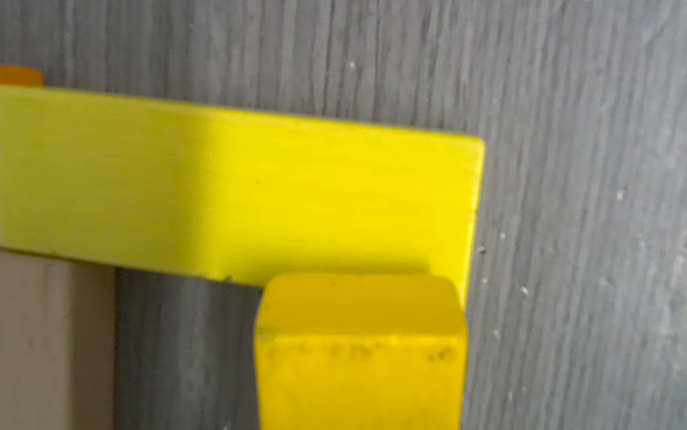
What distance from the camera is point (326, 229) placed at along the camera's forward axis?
88mm

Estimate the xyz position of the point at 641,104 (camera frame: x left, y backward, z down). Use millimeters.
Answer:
(-55, -92, -19)

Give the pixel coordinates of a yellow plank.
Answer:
(239,193)

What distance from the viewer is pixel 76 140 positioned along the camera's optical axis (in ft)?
0.300

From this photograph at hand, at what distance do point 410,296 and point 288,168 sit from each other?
0.029m

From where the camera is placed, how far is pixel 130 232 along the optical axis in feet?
0.304

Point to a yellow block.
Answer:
[358,429]

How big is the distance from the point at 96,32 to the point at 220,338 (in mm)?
65

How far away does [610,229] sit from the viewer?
97 millimetres

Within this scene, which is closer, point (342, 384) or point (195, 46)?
point (342, 384)

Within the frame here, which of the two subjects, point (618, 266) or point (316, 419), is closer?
point (316, 419)

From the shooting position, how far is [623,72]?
91mm

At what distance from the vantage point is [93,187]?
92 millimetres

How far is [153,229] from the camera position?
0.092m

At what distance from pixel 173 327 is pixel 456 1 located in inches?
3.39

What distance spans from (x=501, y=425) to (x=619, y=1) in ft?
0.264

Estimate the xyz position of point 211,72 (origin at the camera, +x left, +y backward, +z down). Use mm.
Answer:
(26, -101, -27)

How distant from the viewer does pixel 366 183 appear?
0.086 metres
